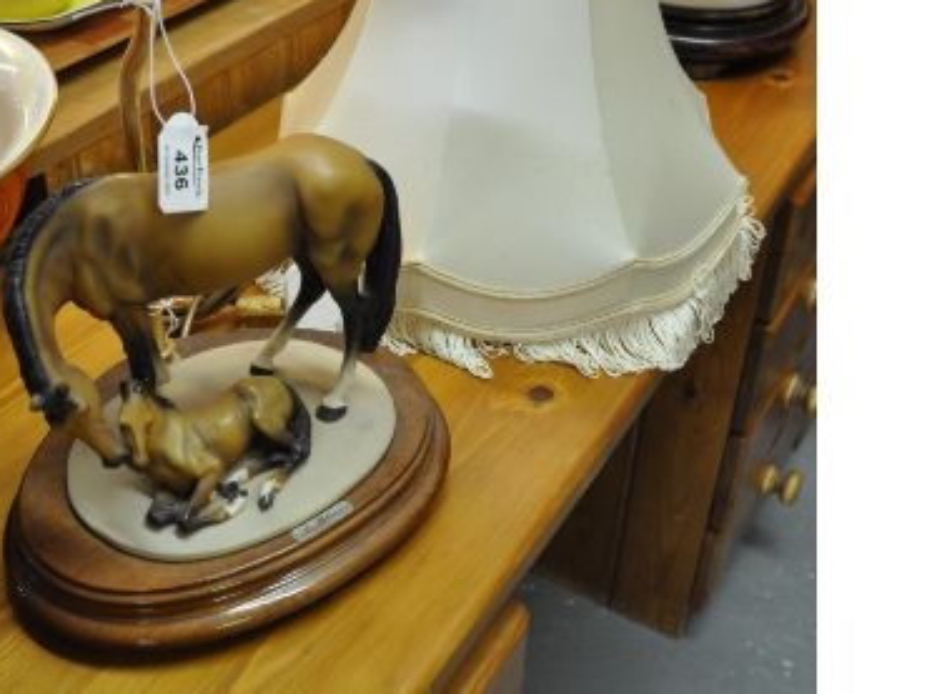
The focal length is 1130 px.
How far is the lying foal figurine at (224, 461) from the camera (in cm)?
54.1
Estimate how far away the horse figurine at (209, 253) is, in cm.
51.0
